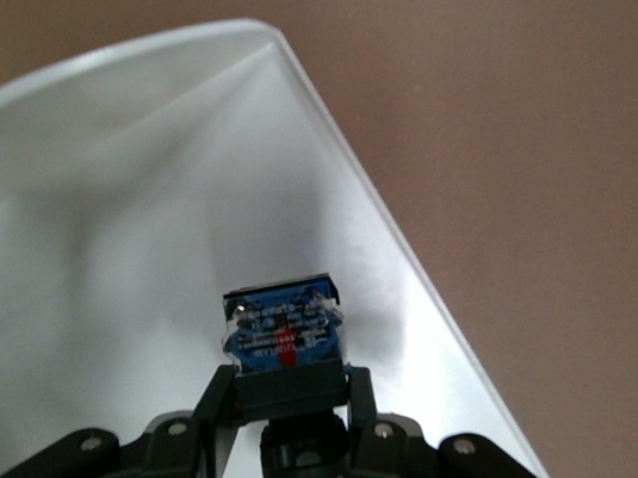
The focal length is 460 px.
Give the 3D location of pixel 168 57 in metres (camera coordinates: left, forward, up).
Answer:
(0.071, 0.216, 0.086)

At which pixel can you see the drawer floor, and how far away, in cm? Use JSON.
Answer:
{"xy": [121, 237], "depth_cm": 22.8}

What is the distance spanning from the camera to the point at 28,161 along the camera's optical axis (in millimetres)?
217

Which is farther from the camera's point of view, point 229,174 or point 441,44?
point 441,44

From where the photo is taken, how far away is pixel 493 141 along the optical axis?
255 mm

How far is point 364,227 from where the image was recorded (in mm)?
235

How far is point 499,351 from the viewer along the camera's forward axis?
0.257m

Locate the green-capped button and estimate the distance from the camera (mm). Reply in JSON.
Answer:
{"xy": [285, 351], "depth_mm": 148}

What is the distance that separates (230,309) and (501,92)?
0.643 feet

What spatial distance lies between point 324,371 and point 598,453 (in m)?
0.207

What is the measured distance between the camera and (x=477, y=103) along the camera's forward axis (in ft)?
0.835

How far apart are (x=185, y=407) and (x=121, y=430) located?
33 mm

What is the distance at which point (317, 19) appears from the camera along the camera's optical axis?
256 millimetres

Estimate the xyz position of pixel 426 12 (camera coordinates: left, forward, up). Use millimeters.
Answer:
(-60, 254, 128)

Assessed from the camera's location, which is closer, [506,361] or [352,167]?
[352,167]

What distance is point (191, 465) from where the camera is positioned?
0.341ft

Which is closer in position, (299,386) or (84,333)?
(299,386)

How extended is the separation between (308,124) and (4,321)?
178 mm

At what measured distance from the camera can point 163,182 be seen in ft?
0.748
